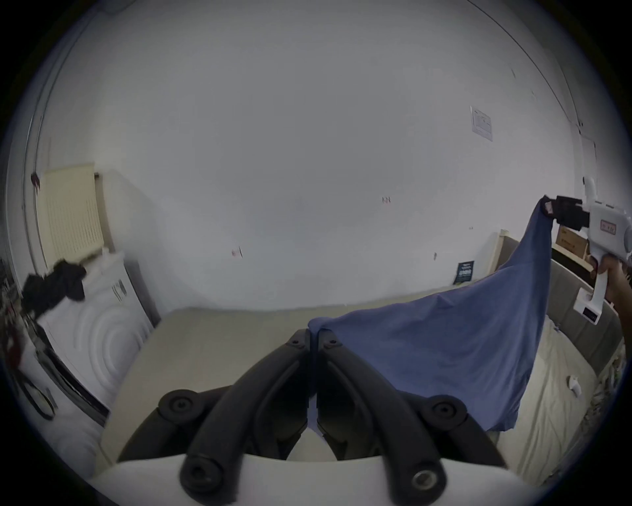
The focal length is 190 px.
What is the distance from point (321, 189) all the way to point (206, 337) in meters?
0.735

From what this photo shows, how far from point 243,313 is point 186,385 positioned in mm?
413

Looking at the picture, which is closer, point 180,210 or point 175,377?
point 175,377

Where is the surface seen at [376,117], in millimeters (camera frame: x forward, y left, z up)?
(586, -238, 541)

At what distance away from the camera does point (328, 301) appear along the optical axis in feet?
2.840

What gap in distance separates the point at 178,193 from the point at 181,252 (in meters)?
0.265

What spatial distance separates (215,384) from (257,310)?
1.318 feet

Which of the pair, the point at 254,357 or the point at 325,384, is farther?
the point at 254,357

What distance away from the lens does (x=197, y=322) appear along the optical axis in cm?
67.9

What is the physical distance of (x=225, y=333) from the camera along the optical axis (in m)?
0.645

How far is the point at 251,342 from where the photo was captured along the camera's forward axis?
61.7 centimetres

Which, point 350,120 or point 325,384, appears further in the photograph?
point 350,120

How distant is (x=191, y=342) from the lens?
1.868ft

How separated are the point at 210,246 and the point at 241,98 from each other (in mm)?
611

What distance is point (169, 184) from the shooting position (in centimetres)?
58.5

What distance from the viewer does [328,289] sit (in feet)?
2.760

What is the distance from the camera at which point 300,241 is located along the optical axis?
74.7 cm

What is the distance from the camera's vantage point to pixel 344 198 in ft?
2.307

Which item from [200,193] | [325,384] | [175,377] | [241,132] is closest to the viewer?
[325,384]

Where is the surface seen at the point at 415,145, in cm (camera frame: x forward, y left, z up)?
(64.2, -42.7, 46.5)

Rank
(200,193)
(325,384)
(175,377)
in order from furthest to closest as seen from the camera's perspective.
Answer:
1. (200,193)
2. (175,377)
3. (325,384)

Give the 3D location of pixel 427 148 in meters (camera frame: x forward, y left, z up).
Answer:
(0.650, -0.495, 0.467)

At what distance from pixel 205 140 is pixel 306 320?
837 millimetres
